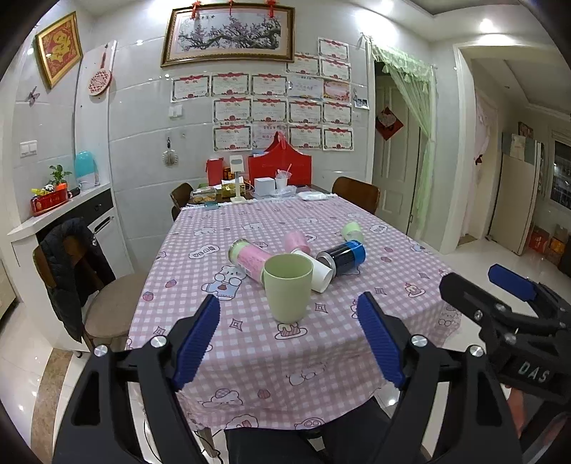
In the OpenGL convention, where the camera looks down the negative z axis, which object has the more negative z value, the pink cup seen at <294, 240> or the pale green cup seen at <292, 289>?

the pink cup

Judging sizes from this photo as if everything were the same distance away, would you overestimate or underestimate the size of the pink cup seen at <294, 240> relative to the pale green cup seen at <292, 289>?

underestimate

